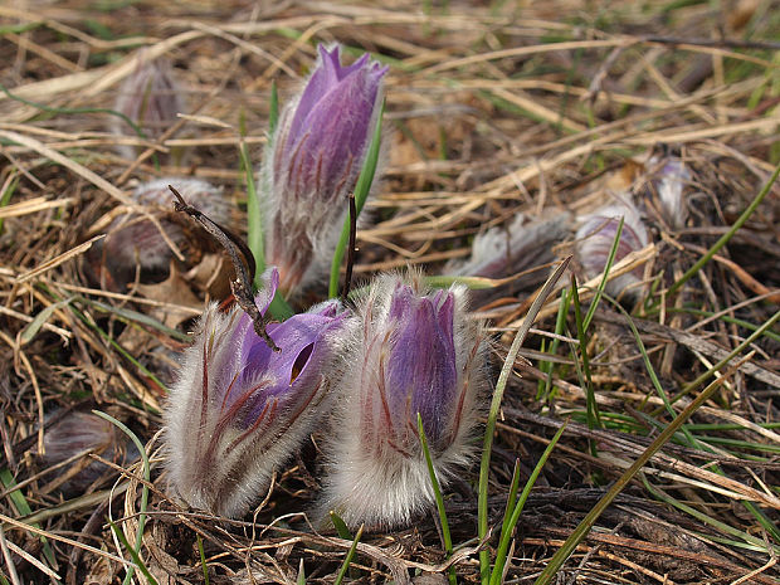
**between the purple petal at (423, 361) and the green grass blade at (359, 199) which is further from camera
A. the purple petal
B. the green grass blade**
B

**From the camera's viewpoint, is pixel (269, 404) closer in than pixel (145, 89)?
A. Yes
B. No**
A

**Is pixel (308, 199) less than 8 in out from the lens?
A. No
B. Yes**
A

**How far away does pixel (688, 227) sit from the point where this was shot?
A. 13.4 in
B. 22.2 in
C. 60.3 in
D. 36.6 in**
A

